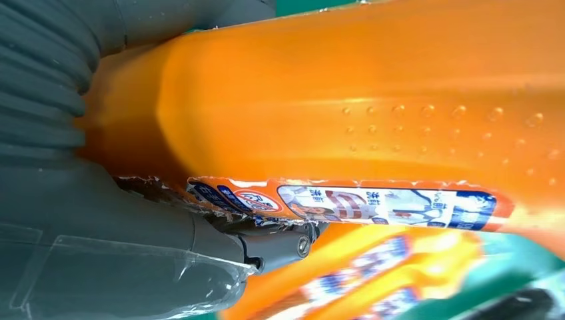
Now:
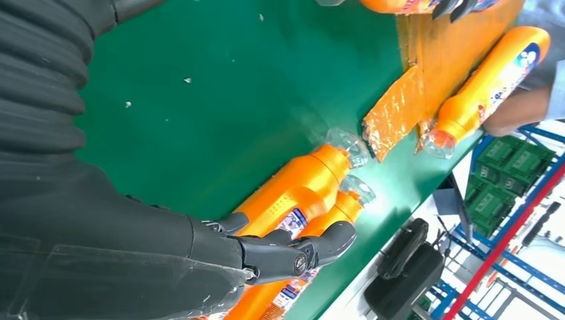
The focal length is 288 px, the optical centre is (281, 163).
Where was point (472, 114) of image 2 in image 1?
out of view
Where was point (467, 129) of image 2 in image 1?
out of view
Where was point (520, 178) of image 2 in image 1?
out of view
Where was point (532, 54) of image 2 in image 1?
out of view
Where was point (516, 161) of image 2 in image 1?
out of view
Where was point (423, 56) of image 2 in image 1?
out of view
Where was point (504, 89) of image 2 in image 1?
out of view
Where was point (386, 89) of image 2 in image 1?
out of view
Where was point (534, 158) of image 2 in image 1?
out of view
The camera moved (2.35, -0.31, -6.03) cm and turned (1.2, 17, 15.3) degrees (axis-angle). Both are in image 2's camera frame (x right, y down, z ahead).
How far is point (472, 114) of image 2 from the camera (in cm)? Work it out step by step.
Match in image 1: out of view, so can't triangulate
Estimated depth ≈ 52.6 cm
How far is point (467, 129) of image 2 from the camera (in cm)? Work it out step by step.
Match in image 1: out of view, so can't triangulate
Estimated depth ≈ 53.2 cm
